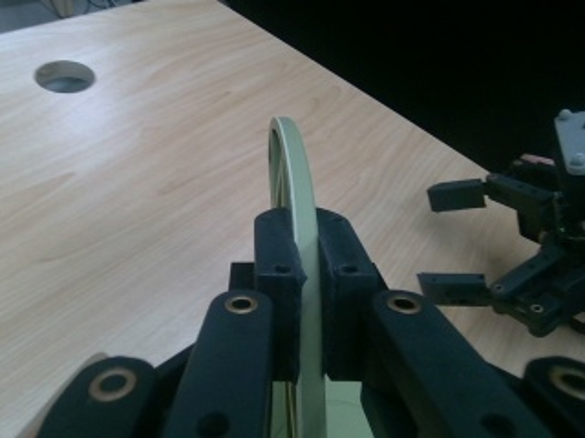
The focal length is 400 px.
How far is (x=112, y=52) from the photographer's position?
0.38 m

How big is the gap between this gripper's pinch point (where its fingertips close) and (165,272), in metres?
0.16

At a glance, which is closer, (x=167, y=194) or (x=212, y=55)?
(x=167, y=194)

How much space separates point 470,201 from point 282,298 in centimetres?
28.5

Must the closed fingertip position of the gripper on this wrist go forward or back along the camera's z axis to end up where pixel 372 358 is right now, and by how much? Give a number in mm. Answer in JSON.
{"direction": "back", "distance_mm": 37}

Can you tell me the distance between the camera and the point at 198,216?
0.929 feet

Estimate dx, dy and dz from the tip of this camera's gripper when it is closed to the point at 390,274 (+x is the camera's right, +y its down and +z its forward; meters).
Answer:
(0.072, 0.034, 0.187)

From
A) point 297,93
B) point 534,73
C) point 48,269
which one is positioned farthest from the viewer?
point 534,73

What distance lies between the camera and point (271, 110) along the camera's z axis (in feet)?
1.27

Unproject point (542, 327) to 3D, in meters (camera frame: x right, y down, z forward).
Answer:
(0.135, 0.059, 0.229)

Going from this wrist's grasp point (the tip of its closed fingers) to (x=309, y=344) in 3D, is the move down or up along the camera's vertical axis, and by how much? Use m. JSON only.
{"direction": "down", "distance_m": 0.018}

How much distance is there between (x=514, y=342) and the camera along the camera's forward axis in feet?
0.96

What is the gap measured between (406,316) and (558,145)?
0.704 feet

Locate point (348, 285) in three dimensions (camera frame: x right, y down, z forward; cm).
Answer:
(1.1, 1.3, 7.9)

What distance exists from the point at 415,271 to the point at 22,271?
0.879 ft

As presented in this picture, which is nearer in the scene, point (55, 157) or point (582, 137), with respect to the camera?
point (582, 137)

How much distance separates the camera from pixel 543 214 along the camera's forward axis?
27.1cm

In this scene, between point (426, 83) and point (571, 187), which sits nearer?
point (571, 187)

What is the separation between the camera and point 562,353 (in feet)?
0.98

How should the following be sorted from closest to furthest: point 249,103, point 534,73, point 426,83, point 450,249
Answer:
point 450,249
point 249,103
point 534,73
point 426,83

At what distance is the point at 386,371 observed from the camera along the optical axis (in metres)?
0.07

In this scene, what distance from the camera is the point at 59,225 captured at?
0.804 feet

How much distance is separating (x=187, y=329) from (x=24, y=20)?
1.60 m

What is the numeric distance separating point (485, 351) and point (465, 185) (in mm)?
123

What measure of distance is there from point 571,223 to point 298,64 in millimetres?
316

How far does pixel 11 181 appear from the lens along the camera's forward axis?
255mm

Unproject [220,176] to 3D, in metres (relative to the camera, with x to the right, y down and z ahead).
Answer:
(-0.058, -0.034, 0.314)
